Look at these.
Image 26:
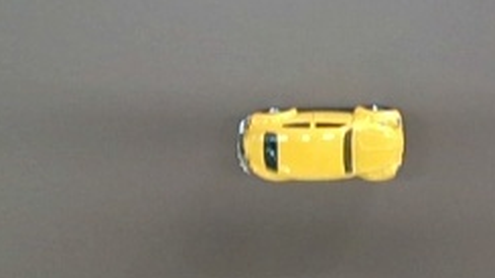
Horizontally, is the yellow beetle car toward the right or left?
Right.
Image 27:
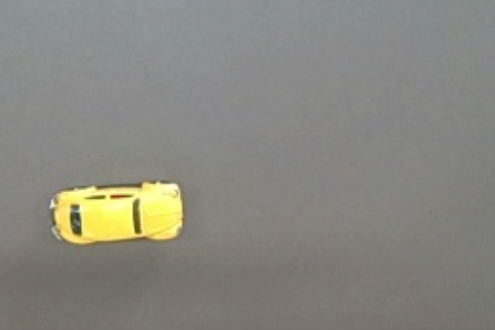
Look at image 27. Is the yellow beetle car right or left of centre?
Left.
